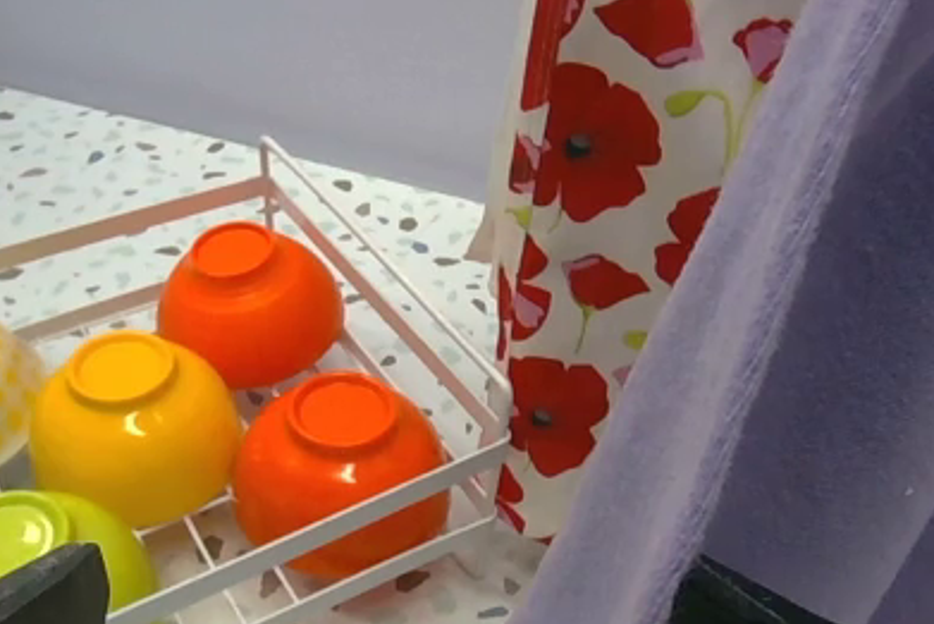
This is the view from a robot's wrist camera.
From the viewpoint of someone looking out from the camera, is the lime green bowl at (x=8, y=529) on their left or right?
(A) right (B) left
B

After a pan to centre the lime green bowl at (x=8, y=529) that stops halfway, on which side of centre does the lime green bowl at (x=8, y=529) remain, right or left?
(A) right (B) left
B

